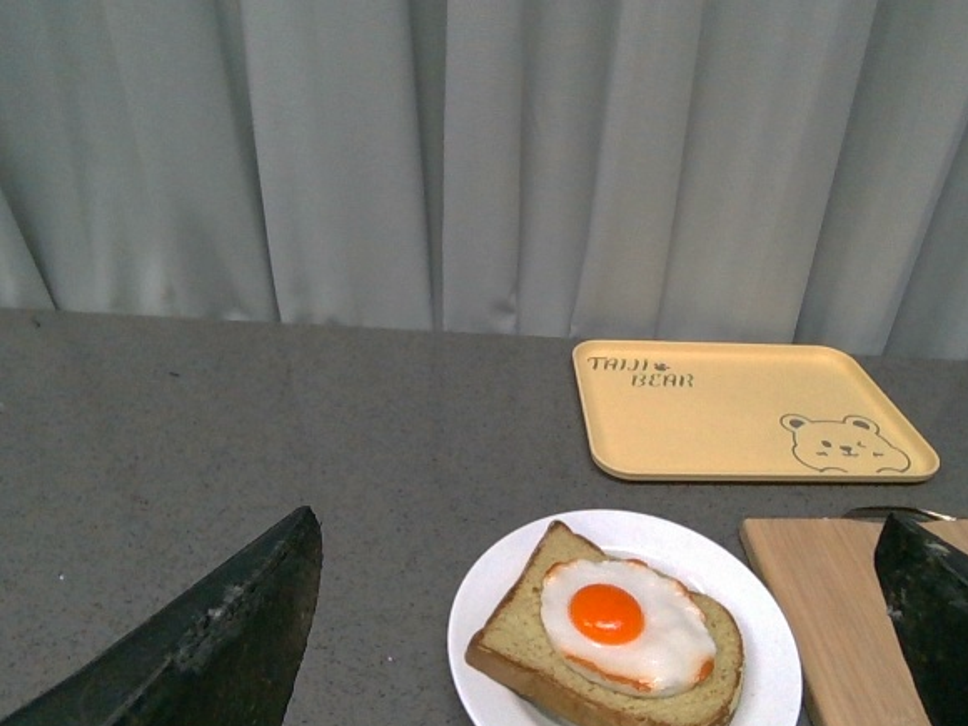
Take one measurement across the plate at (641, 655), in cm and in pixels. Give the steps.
True size ~ 19.7 cm
Edges: (449, 655), (796, 655)
Apparent size = 796 - 449 = 347 px
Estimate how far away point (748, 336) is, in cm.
75.7
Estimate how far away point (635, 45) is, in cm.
58.0
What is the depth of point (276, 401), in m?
0.618
